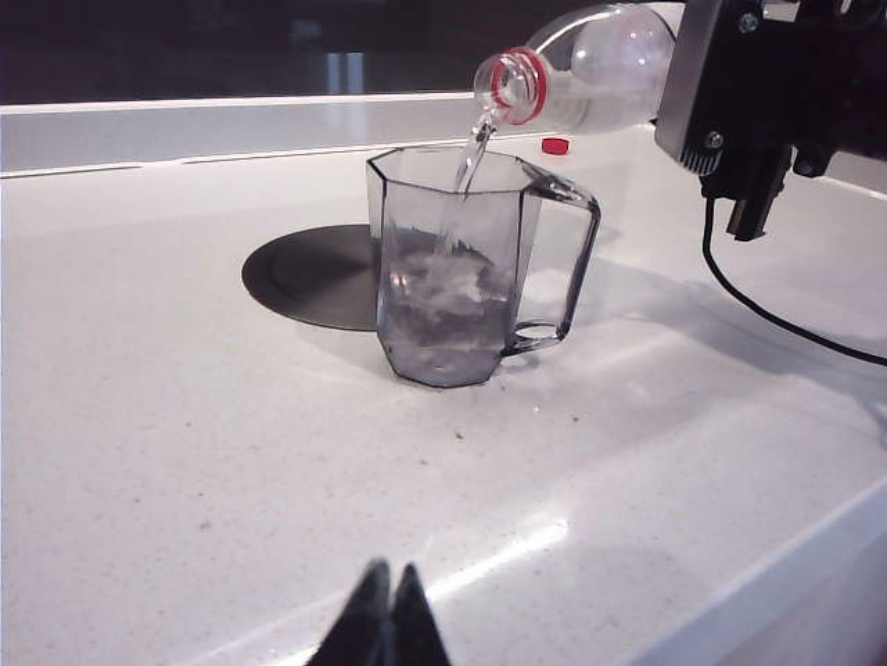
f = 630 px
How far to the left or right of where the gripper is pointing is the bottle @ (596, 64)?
Right 7.4 cm
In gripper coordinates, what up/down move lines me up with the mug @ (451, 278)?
Down 3.5 cm
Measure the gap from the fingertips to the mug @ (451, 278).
19.8 cm
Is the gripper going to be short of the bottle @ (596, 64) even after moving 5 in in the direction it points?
Yes
